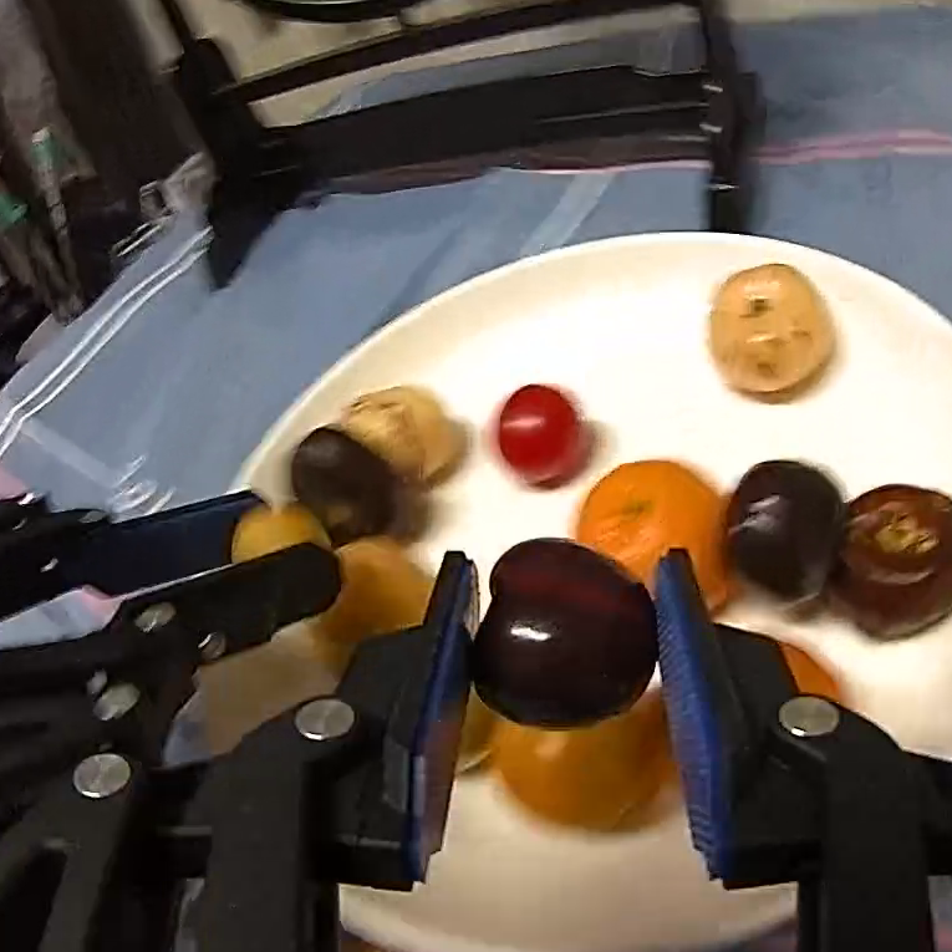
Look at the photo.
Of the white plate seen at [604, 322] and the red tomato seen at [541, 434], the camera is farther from the white plate.
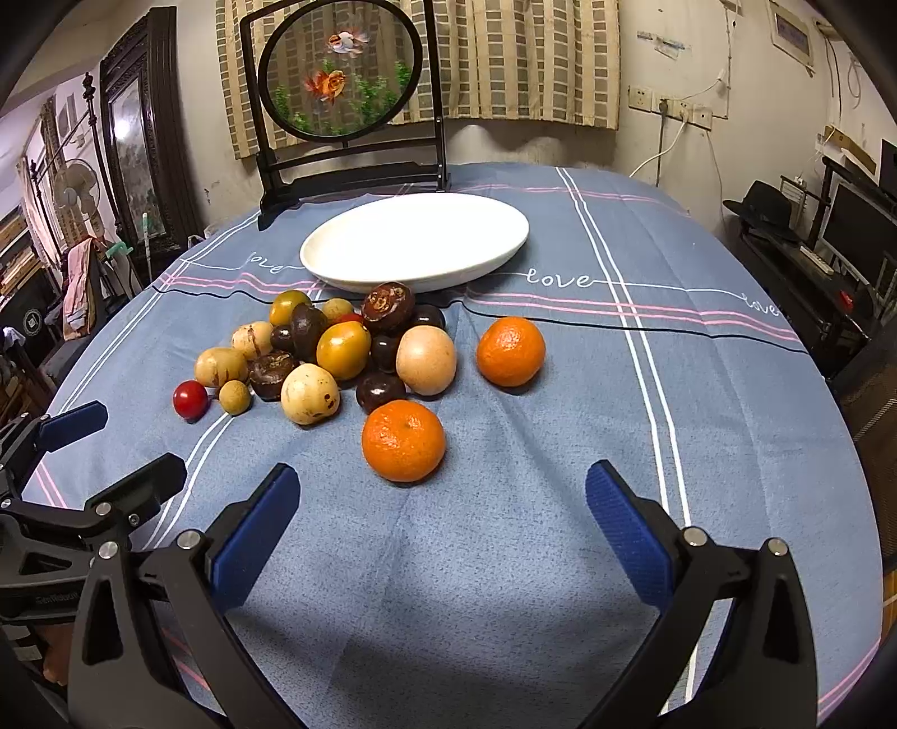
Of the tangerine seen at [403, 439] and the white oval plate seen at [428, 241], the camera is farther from the white oval plate.
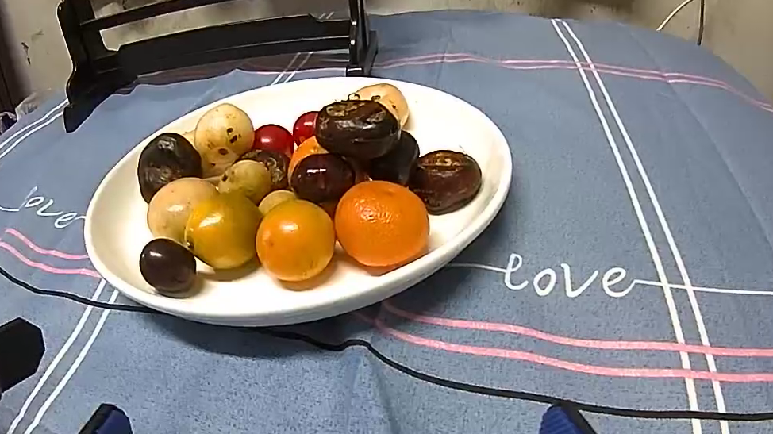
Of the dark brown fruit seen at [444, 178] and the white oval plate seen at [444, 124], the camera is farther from the white oval plate.
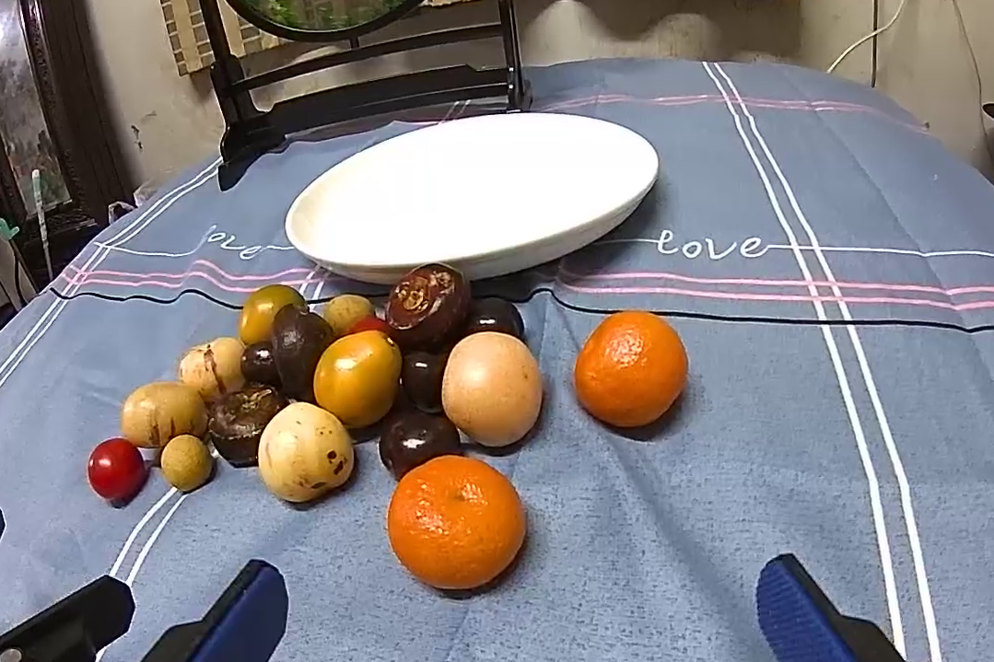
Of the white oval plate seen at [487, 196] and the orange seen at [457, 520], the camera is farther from the white oval plate.
